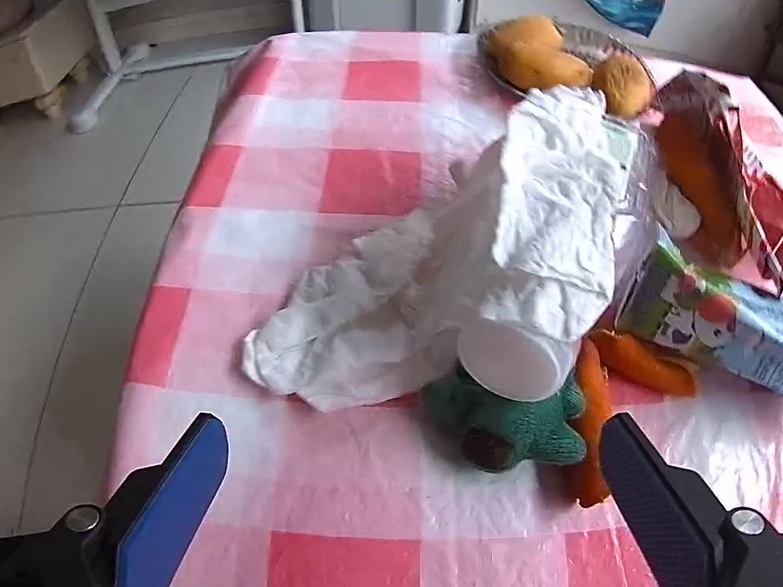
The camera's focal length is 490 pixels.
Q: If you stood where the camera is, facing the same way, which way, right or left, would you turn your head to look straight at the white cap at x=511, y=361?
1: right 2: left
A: 1
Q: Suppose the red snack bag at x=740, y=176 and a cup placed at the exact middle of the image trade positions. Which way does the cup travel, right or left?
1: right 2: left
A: 1
